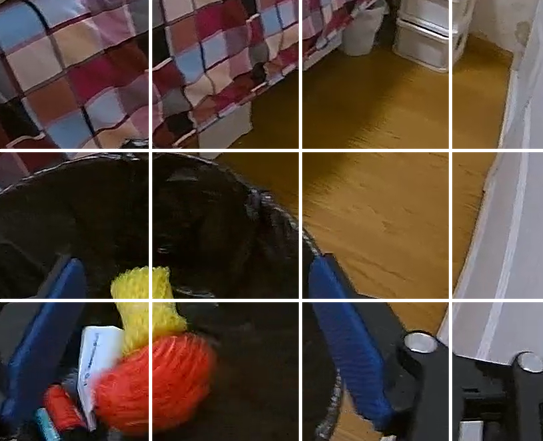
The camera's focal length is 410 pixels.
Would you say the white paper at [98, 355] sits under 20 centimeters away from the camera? No.
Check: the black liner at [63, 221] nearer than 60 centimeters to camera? Yes.
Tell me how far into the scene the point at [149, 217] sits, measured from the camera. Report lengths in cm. 31.5 centimeters.
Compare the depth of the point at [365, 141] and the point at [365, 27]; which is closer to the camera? The point at [365, 141].
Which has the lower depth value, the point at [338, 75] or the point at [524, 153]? The point at [524, 153].
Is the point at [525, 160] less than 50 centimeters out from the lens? No.
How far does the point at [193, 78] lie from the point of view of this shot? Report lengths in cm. 68.9 centimeters.
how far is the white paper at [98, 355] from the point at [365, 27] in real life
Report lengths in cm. 148.0 centimeters.
